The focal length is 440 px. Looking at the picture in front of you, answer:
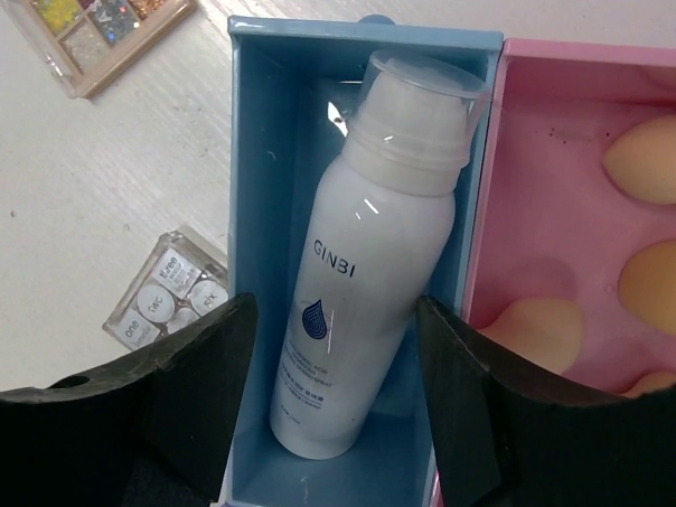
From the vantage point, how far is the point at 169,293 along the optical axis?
0.219m

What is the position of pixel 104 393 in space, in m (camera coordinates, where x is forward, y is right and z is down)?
(0.065, -0.034, 0.021)

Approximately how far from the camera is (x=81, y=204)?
0.733ft

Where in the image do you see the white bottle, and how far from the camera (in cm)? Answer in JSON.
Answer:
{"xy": [369, 264], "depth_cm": 12.7}

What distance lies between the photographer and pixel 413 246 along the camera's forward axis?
12.4 cm

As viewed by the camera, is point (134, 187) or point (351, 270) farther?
point (134, 187)

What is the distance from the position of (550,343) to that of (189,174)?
17.4cm

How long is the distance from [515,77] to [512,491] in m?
0.122

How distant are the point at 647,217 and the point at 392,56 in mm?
138

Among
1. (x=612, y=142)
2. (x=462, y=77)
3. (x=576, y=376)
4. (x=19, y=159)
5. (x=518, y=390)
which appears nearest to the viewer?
(x=518, y=390)

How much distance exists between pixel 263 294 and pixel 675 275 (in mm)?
164

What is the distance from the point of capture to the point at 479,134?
11.5 cm

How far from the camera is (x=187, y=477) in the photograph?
0.303 ft

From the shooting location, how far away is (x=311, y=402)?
0.534 feet

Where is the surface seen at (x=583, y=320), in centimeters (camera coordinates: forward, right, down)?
(19.5, 11.2, 3.0)

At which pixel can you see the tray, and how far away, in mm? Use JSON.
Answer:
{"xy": [252, 186], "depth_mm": 148}

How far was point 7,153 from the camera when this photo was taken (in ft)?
0.730

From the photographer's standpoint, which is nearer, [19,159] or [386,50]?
[386,50]

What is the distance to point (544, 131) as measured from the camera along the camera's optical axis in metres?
0.178
